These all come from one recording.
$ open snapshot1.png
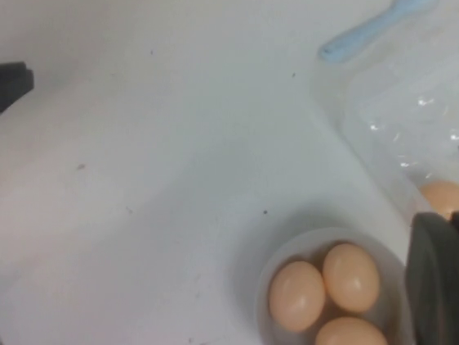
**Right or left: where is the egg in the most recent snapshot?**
right

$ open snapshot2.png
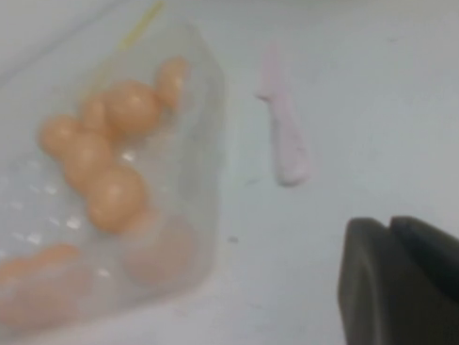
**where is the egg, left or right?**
left

